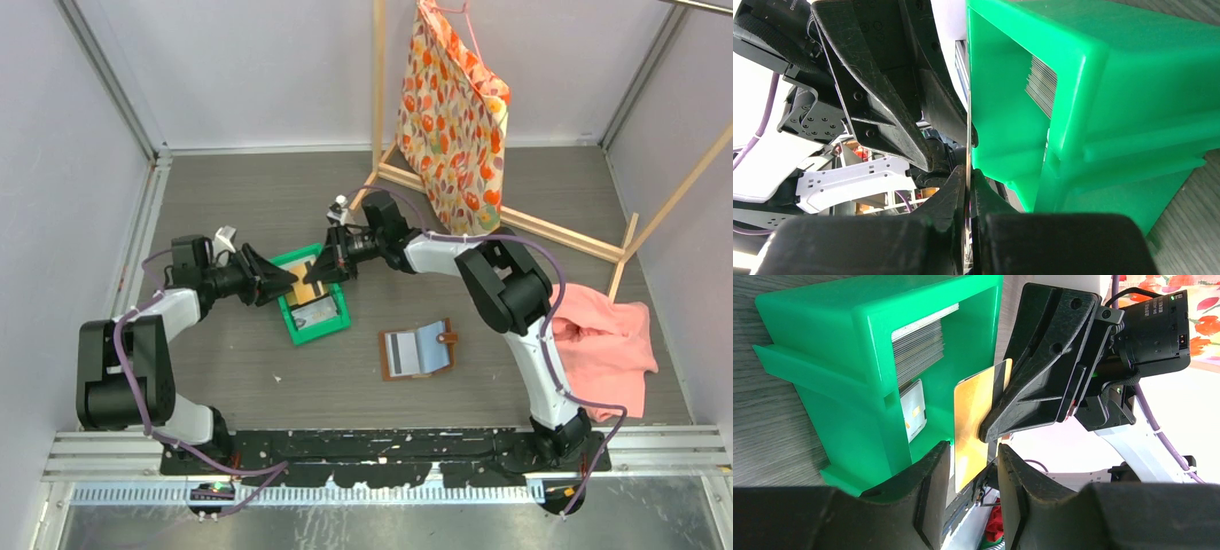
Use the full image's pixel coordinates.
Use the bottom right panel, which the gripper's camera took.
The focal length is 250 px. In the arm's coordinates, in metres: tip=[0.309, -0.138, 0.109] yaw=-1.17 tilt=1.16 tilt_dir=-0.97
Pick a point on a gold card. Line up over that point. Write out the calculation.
Gold card: pixel (974, 419)
Where the gripper would land: (962, 440)
Error right in the picture ≈ 0.012 m
Error up in the picture ≈ 0.009 m
Picture right, in the arm's axes = (cos(yaw), sin(yaw)) = (cos(-1.17), sin(-1.17)) = (0.390, -0.921)
Picture up, in the arm's axes = (-sin(yaw), cos(yaw)) = (0.921, 0.390)
Move = error right * picture right + error up * picture up = 0.012 * (0.390, -0.921) + 0.009 * (0.921, 0.390) = (0.013, -0.008) m
Target = tip + move = (0.309, -0.138) + (0.013, -0.008) = (0.322, -0.146) m
Length of the move = sqrt(0.013^2 + (-0.008)^2) = 0.015 m
Lined up already (within 0.02 m)? 0.015 < 0.02, so yes
